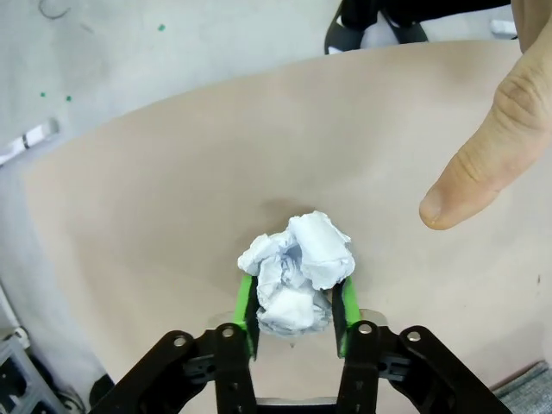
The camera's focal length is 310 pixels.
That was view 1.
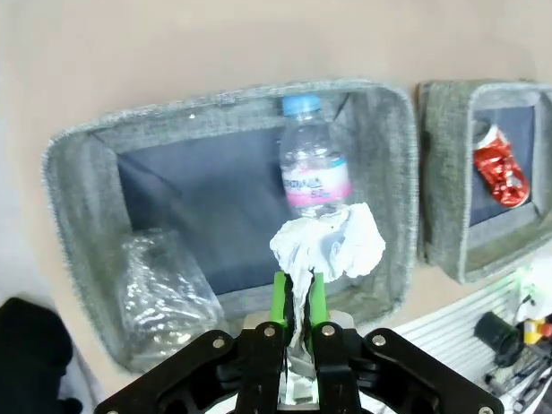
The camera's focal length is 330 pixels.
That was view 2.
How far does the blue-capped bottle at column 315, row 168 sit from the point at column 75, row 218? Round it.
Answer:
Around 20 cm
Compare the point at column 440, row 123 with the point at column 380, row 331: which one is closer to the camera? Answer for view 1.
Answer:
The point at column 380, row 331
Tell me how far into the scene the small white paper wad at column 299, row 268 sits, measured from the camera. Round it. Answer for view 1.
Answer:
Around 13 cm
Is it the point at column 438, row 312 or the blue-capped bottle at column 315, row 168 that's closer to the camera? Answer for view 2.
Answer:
The blue-capped bottle at column 315, row 168
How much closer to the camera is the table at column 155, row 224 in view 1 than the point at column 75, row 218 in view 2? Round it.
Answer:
9 cm
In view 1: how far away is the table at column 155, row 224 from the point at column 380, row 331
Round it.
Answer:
Around 11 cm
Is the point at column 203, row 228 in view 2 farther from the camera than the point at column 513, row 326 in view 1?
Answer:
Yes
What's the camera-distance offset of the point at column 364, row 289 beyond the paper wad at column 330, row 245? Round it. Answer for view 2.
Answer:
Around 21 cm
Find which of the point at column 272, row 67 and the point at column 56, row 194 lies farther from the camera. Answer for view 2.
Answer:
The point at column 272, row 67
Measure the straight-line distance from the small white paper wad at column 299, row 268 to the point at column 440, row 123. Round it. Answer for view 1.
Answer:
Around 10 cm
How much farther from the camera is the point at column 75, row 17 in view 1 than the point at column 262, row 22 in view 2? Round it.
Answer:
57 cm
